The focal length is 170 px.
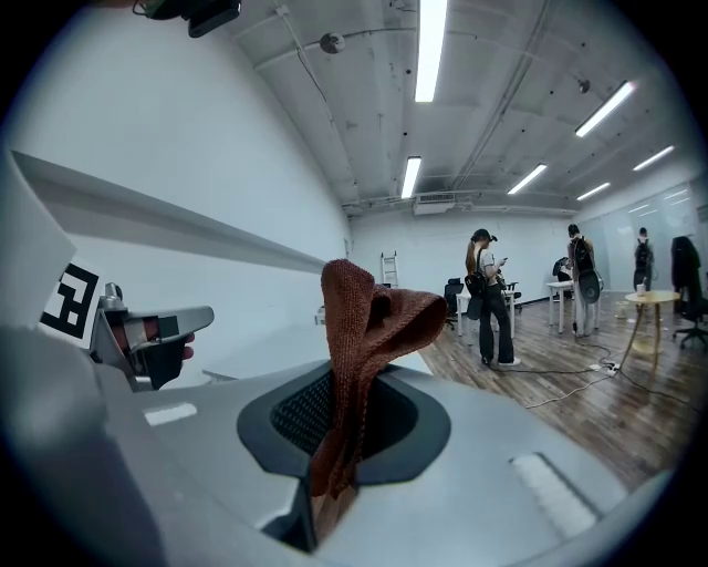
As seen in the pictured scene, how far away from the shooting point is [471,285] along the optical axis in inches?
69.11

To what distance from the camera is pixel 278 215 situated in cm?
128.1

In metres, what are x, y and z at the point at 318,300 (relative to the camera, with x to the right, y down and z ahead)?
(-0.475, 0.279, 2.262)

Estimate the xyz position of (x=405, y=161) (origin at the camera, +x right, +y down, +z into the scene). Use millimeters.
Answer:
(986, -2222, 2654)

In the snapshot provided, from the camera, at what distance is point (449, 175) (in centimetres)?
294.0

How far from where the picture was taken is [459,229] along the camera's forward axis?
3.871m

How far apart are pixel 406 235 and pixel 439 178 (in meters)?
1.584

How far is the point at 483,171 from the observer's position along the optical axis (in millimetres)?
2896

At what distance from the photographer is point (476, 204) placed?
3.528m

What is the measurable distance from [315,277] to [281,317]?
0.973m

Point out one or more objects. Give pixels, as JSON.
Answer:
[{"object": "rust-brown knitted cloth", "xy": [371, 316]}]

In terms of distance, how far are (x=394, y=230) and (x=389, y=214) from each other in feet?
1.615

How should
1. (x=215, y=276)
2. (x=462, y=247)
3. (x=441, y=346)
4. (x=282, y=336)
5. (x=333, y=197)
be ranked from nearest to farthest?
(x=215, y=276)
(x=282, y=336)
(x=441, y=346)
(x=333, y=197)
(x=462, y=247)

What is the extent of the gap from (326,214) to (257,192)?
67.31 inches

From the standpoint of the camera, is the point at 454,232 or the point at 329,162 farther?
the point at 454,232

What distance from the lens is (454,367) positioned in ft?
5.451

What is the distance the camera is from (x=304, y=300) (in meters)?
1.896
